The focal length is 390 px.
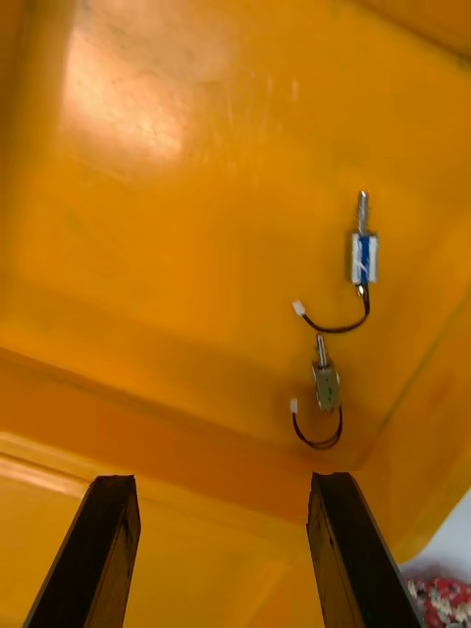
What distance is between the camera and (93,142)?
0.219m

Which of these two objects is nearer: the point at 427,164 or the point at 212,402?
the point at 427,164

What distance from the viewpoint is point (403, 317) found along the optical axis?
0.839ft

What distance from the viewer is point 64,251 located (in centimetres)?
23.8

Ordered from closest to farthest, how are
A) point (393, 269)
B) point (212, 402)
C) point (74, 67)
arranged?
point (74, 67) < point (393, 269) < point (212, 402)

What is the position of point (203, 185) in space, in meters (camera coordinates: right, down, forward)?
(-0.013, -0.070, 0.227)

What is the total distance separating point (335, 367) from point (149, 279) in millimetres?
139

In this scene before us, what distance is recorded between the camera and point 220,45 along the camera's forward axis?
205mm

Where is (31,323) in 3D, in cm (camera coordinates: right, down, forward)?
(-12.8, 1.2, 25.3)

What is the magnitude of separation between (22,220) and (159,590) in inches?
12.77

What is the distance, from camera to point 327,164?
0.225 m

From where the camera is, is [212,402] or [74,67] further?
[212,402]

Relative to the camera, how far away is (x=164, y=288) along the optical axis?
24.7 centimetres

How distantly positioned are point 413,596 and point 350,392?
0.196m

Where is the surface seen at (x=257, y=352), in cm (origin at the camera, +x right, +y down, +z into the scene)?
(2.1, 3.3, 26.3)

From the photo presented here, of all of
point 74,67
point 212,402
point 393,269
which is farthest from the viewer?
point 212,402

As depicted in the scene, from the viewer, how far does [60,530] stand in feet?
1.016

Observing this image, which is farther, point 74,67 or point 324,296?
point 324,296

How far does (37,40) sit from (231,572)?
405 mm

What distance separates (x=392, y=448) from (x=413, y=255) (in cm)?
13.4

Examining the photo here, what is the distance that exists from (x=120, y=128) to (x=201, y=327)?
129 mm

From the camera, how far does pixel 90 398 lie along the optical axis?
25.5cm

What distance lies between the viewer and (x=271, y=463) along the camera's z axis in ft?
0.893
